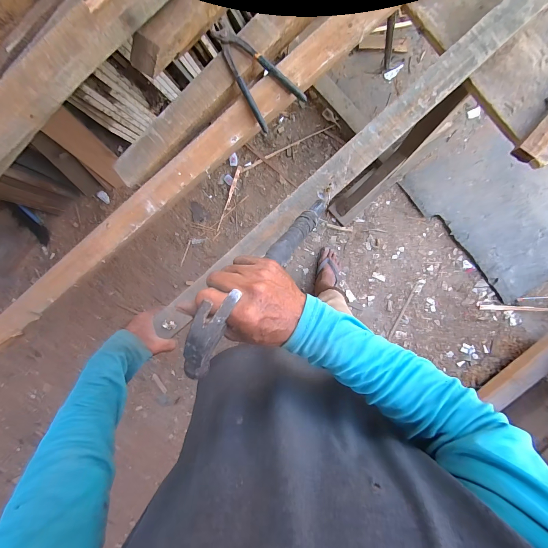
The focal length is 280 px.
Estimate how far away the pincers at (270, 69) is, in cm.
50.4
